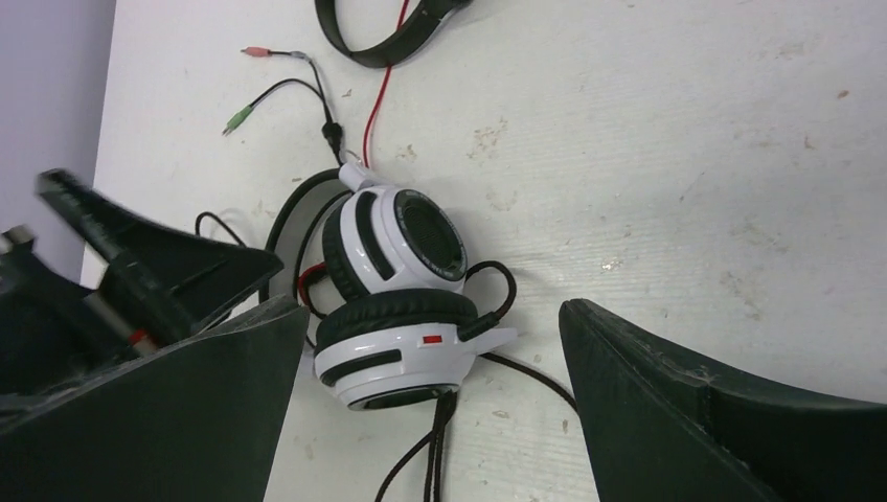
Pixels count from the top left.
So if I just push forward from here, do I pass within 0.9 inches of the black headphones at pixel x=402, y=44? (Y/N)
N
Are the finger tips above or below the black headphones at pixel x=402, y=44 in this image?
Below
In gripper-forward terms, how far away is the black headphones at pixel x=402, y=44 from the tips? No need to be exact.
About 11 inches
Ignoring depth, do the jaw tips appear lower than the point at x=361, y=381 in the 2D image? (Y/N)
N
